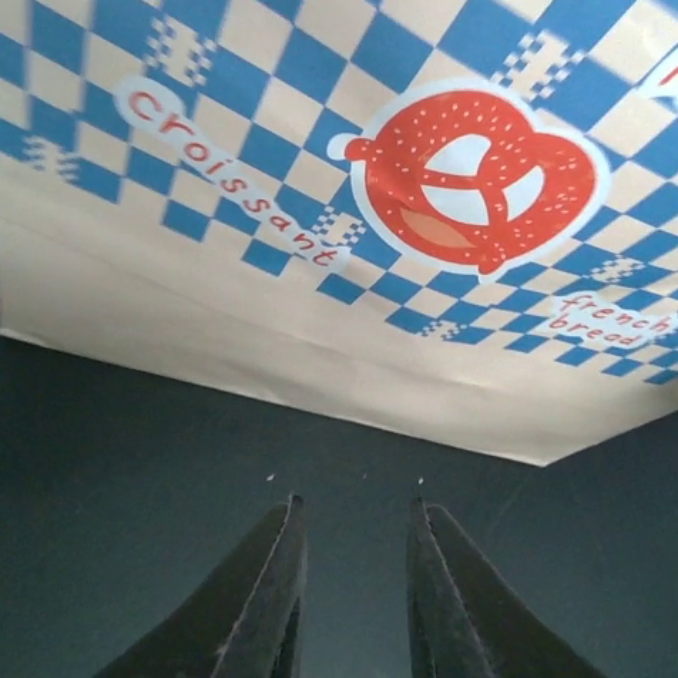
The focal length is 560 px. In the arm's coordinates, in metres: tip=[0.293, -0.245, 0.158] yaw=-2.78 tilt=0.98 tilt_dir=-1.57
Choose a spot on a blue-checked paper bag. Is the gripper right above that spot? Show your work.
Blue-checked paper bag: pixel (500, 222)
Where the gripper would land: (179, 569)
Gap right in the image: about 0.033 m
Gap up in the image: about 0.071 m
Image right, in the arm's axes = (cos(yaw), sin(yaw)) = (cos(-2.78), sin(-2.78)) = (-0.935, -0.354)
Image up, in the arm's axes = (-sin(yaw), cos(yaw)) = (0.354, -0.935)
Move = gap right * image right + gap up * image up = 0.033 * (-0.935, -0.354) + 0.071 * (0.354, -0.935) = (-0.006, -0.078) m
Goal = tip + move = (0.293, -0.245) + (-0.006, -0.078) = (0.287, -0.323) m
Length of the move = sqrt((-0.006)^2 + (-0.078)^2) = 0.078 m
Lined up (within 0.02 m)? 0.078 >= 0.02, so no
